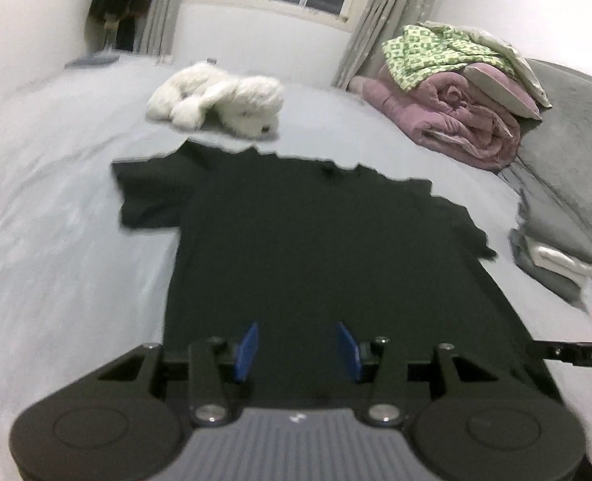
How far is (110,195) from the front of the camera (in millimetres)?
282

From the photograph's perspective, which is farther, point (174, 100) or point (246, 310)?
point (174, 100)

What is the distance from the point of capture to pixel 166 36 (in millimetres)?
1735

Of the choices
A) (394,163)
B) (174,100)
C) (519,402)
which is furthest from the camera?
(394,163)

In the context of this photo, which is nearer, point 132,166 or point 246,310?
point 246,310

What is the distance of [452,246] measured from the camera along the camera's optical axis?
384 millimetres

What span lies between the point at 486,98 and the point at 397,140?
43.0 cm

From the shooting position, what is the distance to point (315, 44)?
198.5 centimetres

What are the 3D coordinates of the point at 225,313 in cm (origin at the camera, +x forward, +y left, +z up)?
(20.8, 5.1, -5.3)

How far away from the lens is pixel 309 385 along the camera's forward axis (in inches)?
7.05

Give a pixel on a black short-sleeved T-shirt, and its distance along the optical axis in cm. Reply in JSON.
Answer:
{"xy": [320, 235], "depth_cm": 31.6}

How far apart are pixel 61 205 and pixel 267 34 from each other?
90.96 inches

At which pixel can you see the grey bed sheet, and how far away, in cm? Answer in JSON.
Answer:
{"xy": [63, 235], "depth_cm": 21.8}

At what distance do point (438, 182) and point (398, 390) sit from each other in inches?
26.19

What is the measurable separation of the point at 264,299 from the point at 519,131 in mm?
1199

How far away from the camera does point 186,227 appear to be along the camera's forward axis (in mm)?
267

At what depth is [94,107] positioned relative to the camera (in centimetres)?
48.6

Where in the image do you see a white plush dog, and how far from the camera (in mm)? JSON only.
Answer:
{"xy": [221, 97], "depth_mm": 449}

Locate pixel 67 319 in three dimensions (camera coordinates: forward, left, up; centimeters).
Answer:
(16.4, 16.8, -5.4)

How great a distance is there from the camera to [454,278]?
324mm
